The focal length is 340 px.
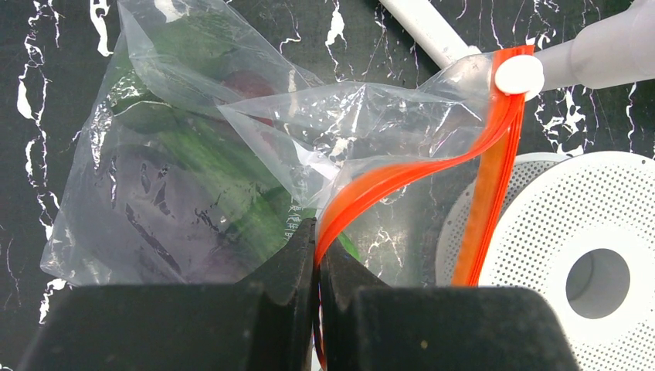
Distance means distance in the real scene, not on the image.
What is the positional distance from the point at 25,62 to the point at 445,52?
31.4 cm

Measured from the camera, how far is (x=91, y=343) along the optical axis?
0.098 feet

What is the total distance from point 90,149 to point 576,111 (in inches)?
16.39

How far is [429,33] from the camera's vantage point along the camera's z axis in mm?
256

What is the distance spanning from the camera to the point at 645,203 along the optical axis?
244 mm

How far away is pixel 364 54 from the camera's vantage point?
0.274m

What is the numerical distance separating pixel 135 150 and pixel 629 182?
0.368 metres

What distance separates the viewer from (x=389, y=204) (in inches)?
11.39

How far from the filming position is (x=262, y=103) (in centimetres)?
25.3

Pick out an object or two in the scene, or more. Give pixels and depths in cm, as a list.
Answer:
- orange-red zipper (402, 177): 12.3 cm
- white slider (520, 75): 12.4 cm

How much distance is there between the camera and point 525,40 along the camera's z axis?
11.45 inches

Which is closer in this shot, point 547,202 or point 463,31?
point 547,202

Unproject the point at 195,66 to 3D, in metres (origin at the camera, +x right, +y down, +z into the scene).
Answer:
(-0.097, -0.094, 0.255)

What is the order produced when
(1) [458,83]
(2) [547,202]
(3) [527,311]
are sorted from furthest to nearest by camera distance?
(2) [547,202] → (1) [458,83] → (3) [527,311]

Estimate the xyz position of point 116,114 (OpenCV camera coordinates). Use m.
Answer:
(-0.156, -0.057, 0.252)

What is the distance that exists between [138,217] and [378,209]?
196mm

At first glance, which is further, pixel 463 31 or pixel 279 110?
pixel 463 31

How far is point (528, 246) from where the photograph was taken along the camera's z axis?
9.22 inches
